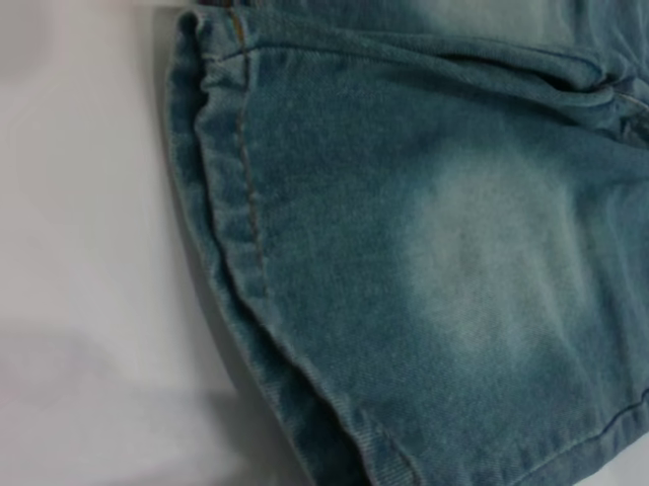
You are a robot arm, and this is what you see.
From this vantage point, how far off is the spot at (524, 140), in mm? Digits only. 311
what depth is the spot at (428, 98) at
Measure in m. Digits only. 0.258
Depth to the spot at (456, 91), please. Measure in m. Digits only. 0.268
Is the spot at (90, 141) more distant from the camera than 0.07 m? Yes
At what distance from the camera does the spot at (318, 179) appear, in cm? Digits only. 21.1
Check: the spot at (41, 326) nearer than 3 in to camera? No
